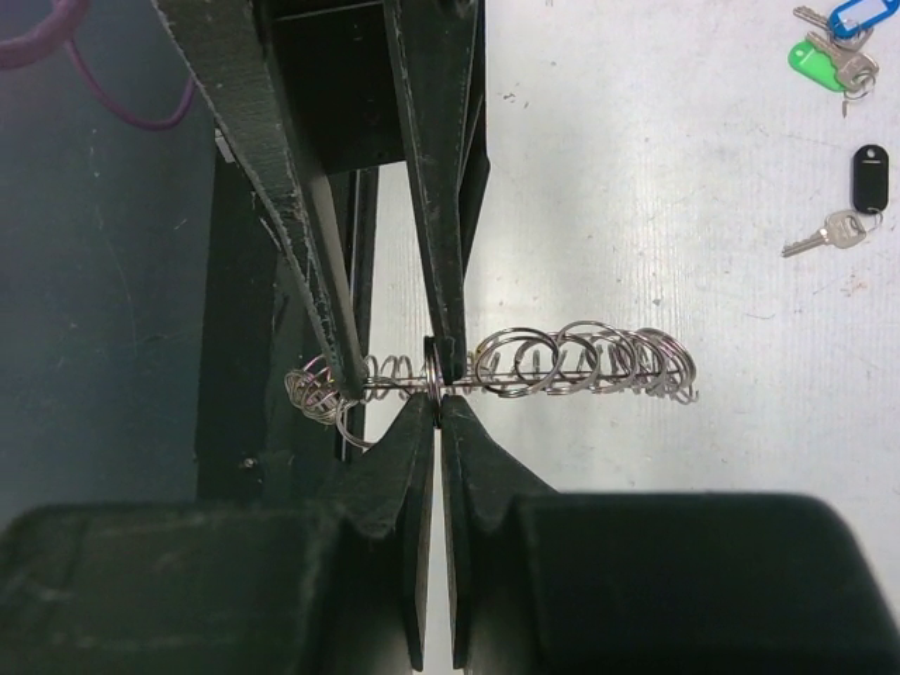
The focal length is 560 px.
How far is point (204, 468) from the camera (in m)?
0.479
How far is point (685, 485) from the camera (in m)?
0.388
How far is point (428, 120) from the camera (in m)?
0.114
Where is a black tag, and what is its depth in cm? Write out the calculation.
Position in the image: (871, 177)
Edges: (869, 145), (869, 214)
Size in the image = 214 - 145 = 69 px
True size ~ 4.8 cm
Depth = focal length * true size / size in the image = 560 * 4.8 / 69 = 39.0 cm
